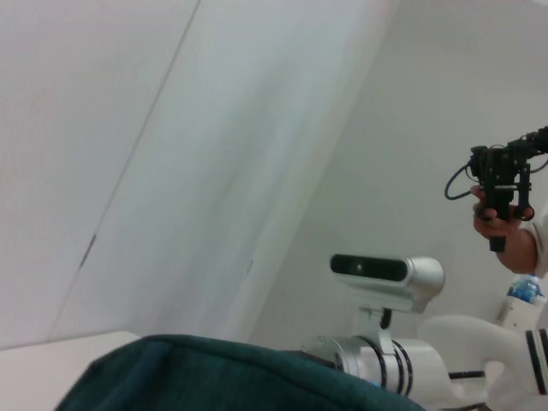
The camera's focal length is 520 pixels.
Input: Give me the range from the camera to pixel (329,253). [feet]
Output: 5.3ft
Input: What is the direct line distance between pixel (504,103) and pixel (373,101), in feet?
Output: 1.2ft
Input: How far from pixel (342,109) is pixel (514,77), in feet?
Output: 1.7ft
